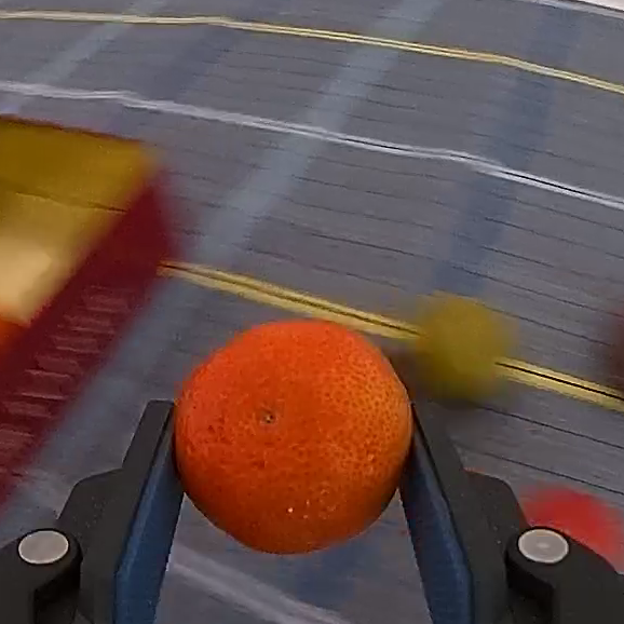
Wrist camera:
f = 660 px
1. From the camera's viewpoint, would 'go left of the green fruit seen at x=459, y=334' be a good hint for finding the orange seen at x=292, y=425?
yes
2. If a robot asked for the item further left, in the camera's view, chose wrongly, which did it take, the orange seen at x=292, y=425 or the green fruit seen at x=459, y=334?
the green fruit
3. Does `assert z(the green fruit seen at x=459, y=334) <= z(the orange seen at x=292, y=425)` pass, with z the distance along the camera's optical axis?
no
